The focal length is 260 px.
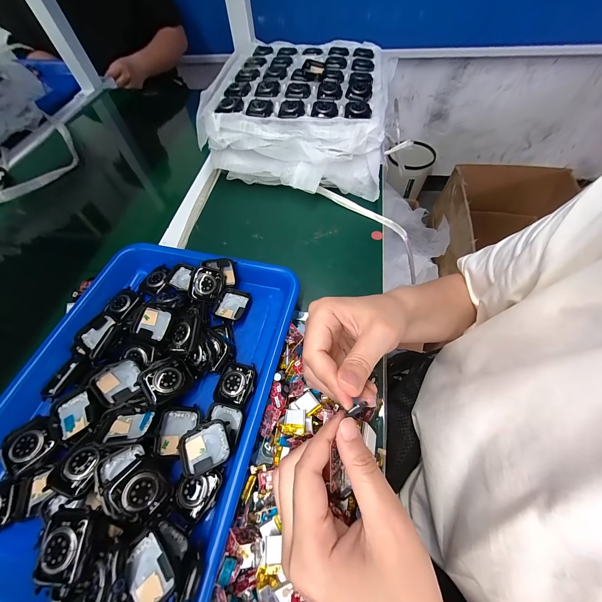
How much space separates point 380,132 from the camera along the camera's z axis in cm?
36.8

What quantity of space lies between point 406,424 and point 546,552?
18.3cm

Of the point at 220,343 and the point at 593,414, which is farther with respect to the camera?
the point at 220,343

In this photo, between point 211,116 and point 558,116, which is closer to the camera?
point 211,116

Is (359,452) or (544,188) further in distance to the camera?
(544,188)

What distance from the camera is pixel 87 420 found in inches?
9.26

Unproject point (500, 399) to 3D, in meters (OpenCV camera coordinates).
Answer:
(0.155, 0.077, 0.203)

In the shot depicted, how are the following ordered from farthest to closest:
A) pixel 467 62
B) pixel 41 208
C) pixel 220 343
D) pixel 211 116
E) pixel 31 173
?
pixel 467 62
pixel 41 208
pixel 31 173
pixel 211 116
pixel 220 343

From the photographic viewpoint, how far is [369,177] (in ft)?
1.310

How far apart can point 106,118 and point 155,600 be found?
0.971 metres

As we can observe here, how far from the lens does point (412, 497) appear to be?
0.998ft

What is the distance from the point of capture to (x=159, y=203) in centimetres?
91.7

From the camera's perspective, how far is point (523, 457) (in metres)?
0.185

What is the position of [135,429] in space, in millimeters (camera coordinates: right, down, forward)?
(-146, 113, 230)

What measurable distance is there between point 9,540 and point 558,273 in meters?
0.477

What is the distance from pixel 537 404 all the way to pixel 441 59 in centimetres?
99.1

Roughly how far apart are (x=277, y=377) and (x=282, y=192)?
0.308 meters

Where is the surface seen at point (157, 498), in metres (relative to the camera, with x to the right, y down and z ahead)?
(-0.113, 0.155, 0.206)

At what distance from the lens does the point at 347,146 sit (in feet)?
1.227

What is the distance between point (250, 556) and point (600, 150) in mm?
1644

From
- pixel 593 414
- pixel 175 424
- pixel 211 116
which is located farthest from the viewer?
pixel 211 116

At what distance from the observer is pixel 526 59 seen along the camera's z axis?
0.755 m

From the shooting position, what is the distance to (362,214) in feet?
1.334
